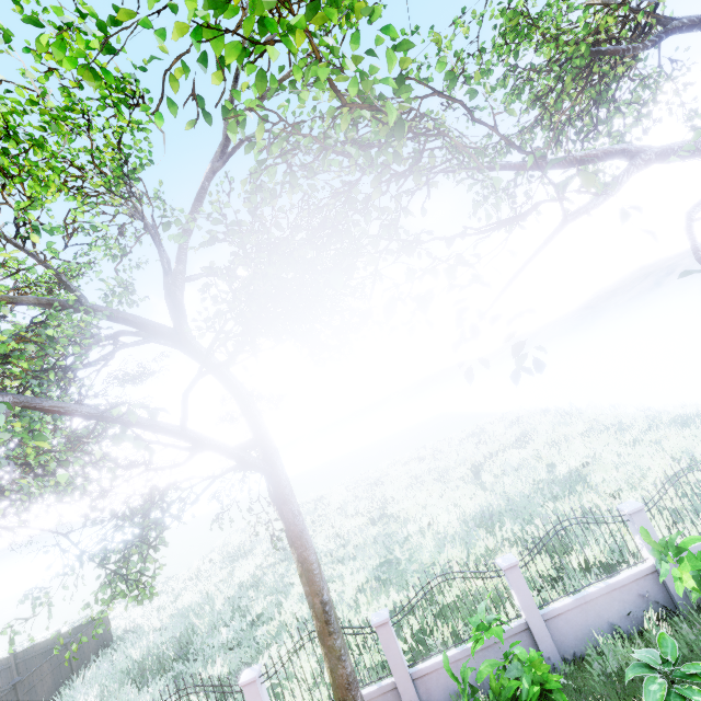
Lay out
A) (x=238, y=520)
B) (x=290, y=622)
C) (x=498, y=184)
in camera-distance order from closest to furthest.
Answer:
1. (x=498, y=184)
2. (x=290, y=622)
3. (x=238, y=520)

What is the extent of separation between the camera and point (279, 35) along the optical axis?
2.45 m

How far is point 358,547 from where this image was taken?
19.0 m

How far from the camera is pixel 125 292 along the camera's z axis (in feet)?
20.2

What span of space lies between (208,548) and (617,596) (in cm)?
4033

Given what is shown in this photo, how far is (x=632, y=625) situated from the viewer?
8.05 m

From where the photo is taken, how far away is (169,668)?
14.5 m

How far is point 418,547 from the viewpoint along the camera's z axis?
1636cm

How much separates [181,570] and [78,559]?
33027 millimetres

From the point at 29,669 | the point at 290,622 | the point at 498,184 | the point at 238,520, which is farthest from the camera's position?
the point at 238,520

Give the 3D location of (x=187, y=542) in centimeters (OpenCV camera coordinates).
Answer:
(-2210, 2612, 4762)

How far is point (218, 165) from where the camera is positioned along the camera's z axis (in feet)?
25.9

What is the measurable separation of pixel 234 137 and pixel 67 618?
48.2 meters

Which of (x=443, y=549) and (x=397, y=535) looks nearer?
(x=443, y=549)

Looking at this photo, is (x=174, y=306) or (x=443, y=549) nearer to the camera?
(x=174, y=306)

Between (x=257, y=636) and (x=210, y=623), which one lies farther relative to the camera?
(x=210, y=623)

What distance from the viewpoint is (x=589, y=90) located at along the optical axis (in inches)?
284

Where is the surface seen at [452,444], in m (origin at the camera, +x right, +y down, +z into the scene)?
(10.65, 9.74, 36.44)

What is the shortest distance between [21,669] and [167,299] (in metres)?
26.6

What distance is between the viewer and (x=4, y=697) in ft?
47.2

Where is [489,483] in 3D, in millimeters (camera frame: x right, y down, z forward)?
(8017, 7701, 20281)

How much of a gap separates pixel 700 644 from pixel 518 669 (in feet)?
13.0

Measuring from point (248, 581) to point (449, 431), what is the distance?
1336 inches
